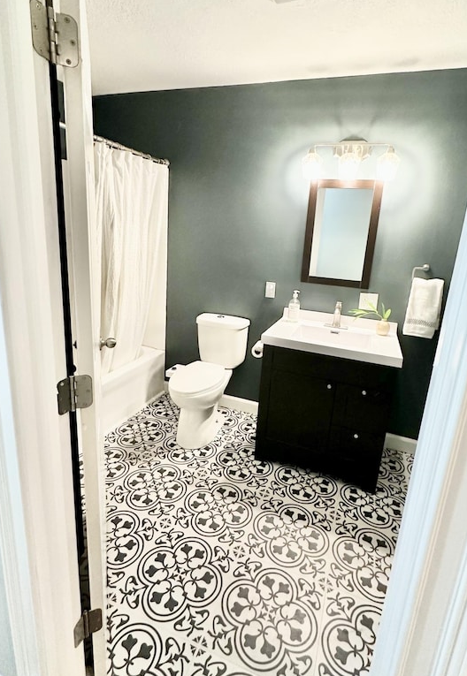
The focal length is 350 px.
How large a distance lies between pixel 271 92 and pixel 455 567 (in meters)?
2.59

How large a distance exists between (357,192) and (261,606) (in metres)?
2.25

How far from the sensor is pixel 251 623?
1.34 m

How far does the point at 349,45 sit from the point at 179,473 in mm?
2483

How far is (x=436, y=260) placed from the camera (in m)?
2.09

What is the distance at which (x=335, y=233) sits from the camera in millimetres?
2281

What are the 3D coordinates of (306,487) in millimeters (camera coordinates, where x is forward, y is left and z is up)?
(2047, -432, -874)

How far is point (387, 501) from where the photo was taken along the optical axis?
195 centimetres

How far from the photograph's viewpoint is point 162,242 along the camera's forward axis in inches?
110

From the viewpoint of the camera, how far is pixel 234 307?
2669 mm

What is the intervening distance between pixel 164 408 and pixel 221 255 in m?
1.30

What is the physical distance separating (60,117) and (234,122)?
195 centimetres

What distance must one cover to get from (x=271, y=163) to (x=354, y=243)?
2.57 ft

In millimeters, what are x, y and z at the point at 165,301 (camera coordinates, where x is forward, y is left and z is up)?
(2938, 557, 305)

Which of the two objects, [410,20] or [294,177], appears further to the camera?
[294,177]

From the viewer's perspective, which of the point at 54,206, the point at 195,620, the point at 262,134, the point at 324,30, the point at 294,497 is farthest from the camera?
the point at 262,134

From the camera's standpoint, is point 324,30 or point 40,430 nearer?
point 40,430

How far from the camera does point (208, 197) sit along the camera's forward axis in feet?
8.49

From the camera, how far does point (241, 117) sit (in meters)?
2.36

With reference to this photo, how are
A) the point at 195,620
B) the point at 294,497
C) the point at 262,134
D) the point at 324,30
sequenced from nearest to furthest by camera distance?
the point at 195,620, the point at 324,30, the point at 294,497, the point at 262,134

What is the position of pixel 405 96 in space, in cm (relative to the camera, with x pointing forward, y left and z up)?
(196, -100, 140)

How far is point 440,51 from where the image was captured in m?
1.69

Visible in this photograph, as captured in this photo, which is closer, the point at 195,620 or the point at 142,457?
the point at 195,620
